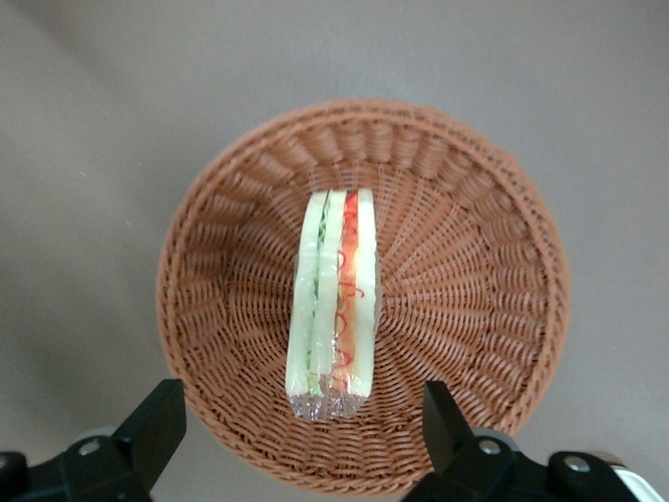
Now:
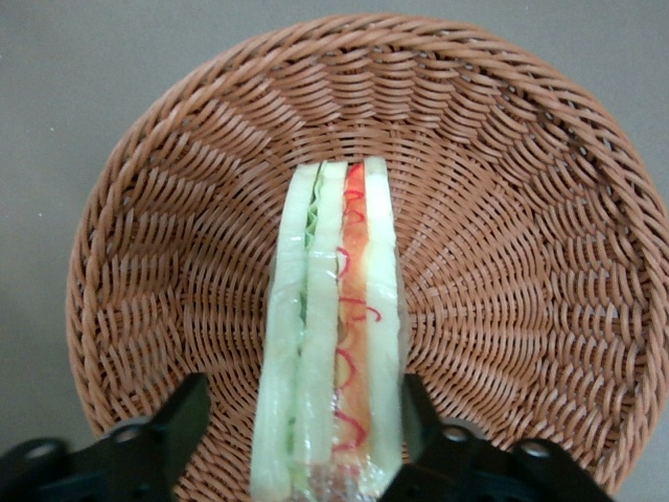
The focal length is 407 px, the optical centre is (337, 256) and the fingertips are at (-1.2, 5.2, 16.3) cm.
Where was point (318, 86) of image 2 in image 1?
[327, 140]
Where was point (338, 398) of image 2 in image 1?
[336, 340]
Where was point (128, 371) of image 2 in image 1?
[193, 333]
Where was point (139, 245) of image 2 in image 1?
[203, 246]
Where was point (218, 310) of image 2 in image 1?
[254, 292]
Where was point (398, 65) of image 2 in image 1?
[381, 132]
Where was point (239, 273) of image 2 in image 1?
[270, 266]
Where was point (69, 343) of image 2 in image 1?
[157, 310]
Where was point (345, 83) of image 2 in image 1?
[346, 139]
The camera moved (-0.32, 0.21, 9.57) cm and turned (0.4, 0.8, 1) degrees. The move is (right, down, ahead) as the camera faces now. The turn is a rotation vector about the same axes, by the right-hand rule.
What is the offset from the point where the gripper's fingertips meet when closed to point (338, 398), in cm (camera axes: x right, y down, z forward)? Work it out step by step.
In image 1: (336, 340)
Lens distortion: small
With the camera's turn undone = (336, 340) rotated by (-0.4, -0.8, -1) degrees = (332, 343)
Parallax in y = 343 - 398 = -55 px
Pixels from centre = 343 - 256 = 87 px
Depth = (focal length * move down - pixels from centre * move ahead) / parallax = (407 * 0.21 - 87 * 9.57) / (-55) = (85.47 - 832.59) / (-55) = -747.12 / (-55) = 13.6 cm
Right of the camera = (x - centre x) * depth / focal length = (338 - 337) * 13.6 / 407 = 0.0 cm
Down from the camera = (y - centre y) * depth / focal length = (398 - 256) * 13.6 / 407 = 4.7 cm
Offset = (right, down, depth) - fingertips = (0.0, 4.7, 13.6) - (-1.2, 5.2, 16.3) = (1.2, -0.5, -2.7) cm
Would the fingertips close on that exact spot? maybe
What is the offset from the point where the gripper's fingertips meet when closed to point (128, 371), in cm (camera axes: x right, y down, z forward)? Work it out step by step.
In image 1: (193, 333)
Lens distortion: small
With the camera's turn undone = (193, 333) rotated by (-0.4, -0.8, -1) degrees = (188, 339)
Parallax in x = 188 - 128 = 60 px
Pixels from centre = 188 - 337 = -149 px
Depth = (focal length * move right - pixels from centre * move ahead) / parallax = (407 * (-0.32) - (-149) * 9.57) / 60 = (-130.24 - (-1425.93)) / 60 = 1295.69 / 60 = 21.6 cm
Right of the camera ~ -11.2 cm
Down from the camera ~ 6.2 cm
Offset = (right, down, depth) - fingertips = (-11.2, 6.2, 21.6) - (-1.2, 5.2, 16.3) = (-10.0, 1.0, 5.3) cm
Would the fingertips close on that exact spot? no
